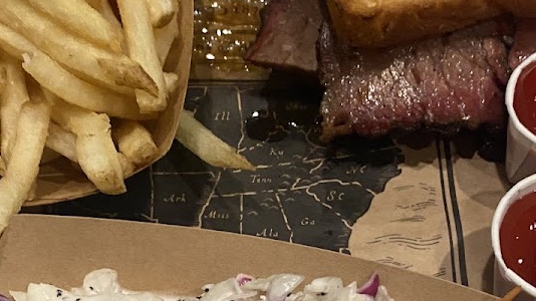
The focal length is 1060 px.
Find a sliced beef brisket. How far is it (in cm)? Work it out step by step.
Location: (416, 81)
Endpoints: (324, 93), (507, 69)
Size in pixels = √((507 − 324)² + (93 − 69)²) = 185 px
Real size ≈ 6.4 cm
Distance from the camera = focal length × real size ÷ size in pixels = 1060 × 6.4 ÷ 185 = 36.7 cm
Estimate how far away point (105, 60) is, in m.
0.301
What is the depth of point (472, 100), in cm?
36.5
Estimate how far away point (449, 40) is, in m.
0.376
